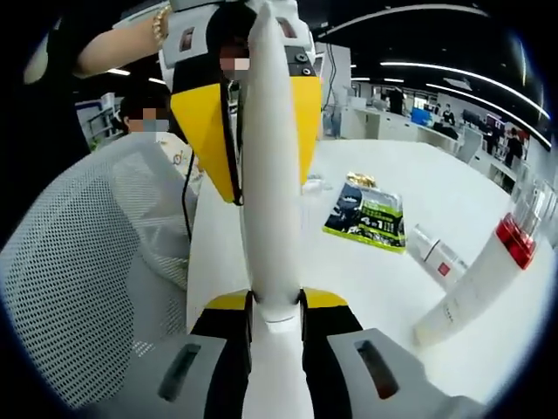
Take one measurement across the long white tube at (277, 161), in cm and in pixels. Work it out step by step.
Real span ≈ 2.0 cm
Opposite edges: (242, 161), (298, 161)
Span in pixels = 298 - 242 = 56 px
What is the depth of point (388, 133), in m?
2.304
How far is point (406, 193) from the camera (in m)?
0.315
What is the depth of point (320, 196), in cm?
31.6
